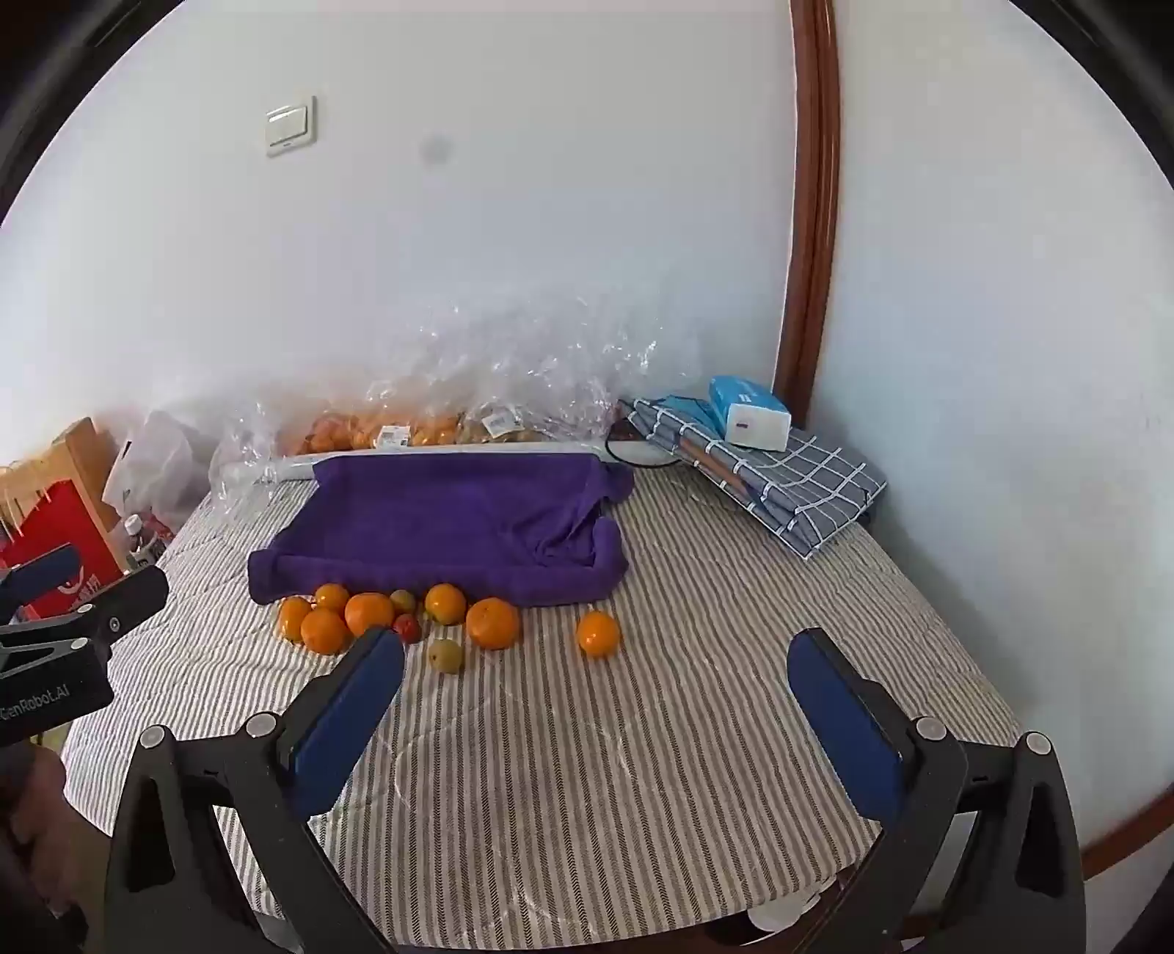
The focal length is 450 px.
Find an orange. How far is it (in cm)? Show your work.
Pixel: (491, 621)
Opposite edges: (492, 597), (492, 649)
Size in pixels = 649 - 597 = 52 px
True size ≈ 4.0 cm
Depth = focal length · true size / size in pixels = 450 · 4.0 / 52 = 34.6 cm
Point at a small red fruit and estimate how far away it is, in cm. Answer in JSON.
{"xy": [405, 624], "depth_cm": 33.1}
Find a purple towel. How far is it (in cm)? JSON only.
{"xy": [515, 528], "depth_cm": 45.5}
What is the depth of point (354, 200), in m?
0.483
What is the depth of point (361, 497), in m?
0.497
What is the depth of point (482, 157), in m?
0.487
